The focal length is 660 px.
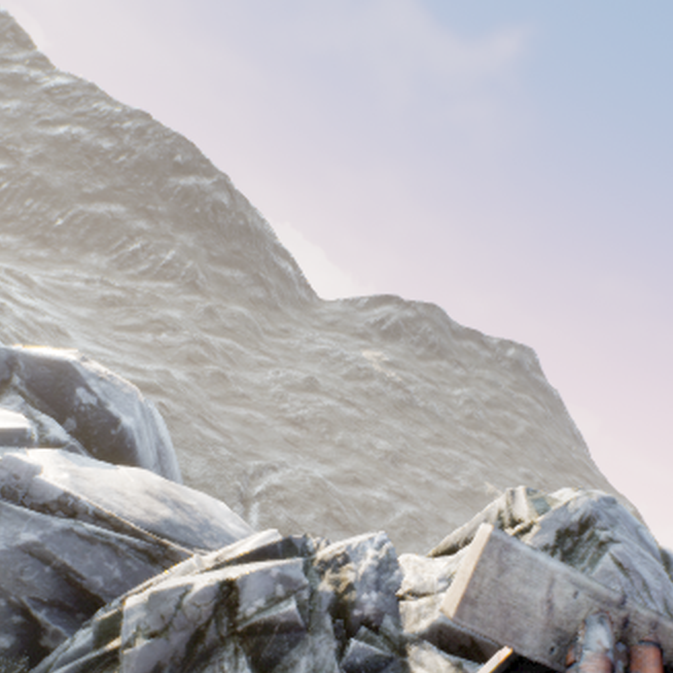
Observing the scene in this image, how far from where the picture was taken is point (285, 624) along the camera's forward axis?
373 inches

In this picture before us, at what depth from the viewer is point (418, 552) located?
46.3m

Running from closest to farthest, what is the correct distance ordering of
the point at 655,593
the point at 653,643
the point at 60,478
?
the point at 653,643
the point at 655,593
the point at 60,478

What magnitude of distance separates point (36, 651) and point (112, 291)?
2517 inches

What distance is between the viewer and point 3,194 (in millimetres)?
80649

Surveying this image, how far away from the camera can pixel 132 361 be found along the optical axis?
54.6m

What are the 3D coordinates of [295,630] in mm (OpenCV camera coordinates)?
(-634, 4536, 9483)

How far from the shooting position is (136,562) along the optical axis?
42.1 feet

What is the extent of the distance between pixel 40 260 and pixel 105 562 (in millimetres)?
70247

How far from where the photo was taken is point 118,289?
2866 inches

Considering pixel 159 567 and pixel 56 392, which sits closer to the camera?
pixel 159 567

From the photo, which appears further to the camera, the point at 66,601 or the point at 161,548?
the point at 161,548

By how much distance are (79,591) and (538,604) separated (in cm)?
1216

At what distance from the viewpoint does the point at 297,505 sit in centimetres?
4309

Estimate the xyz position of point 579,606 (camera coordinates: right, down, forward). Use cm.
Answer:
(87, 98, 230)

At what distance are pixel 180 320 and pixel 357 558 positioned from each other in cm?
6377

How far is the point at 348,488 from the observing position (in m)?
52.5

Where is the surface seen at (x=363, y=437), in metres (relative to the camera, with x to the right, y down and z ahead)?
(2.62, 10.67, 66.59)

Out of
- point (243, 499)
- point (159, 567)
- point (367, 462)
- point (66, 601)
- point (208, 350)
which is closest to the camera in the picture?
point (66, 601)

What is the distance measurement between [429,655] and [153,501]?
12.1 meters

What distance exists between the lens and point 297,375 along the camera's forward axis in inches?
2929

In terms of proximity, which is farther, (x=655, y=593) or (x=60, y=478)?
(x=60, y=478)

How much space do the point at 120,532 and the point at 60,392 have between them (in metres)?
11.1
